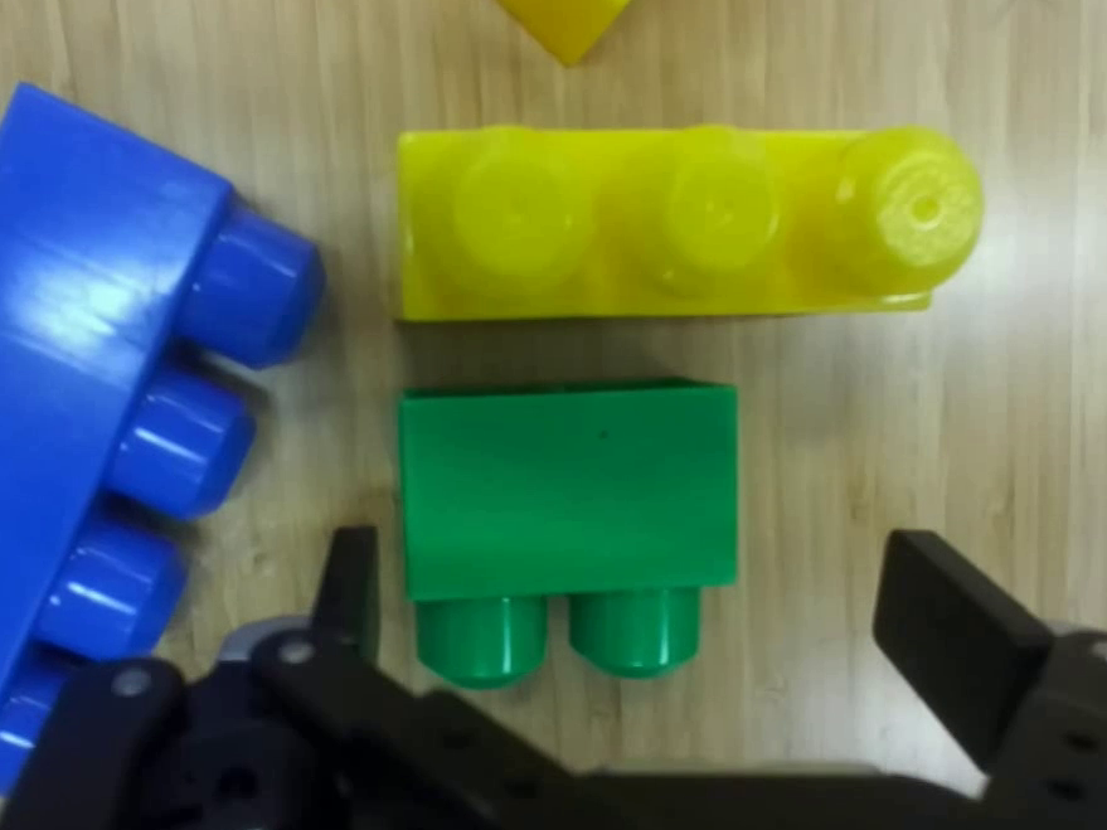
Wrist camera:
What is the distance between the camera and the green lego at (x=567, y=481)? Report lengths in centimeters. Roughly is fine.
16 cm
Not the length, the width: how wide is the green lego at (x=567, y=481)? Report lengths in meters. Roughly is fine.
0.06 m
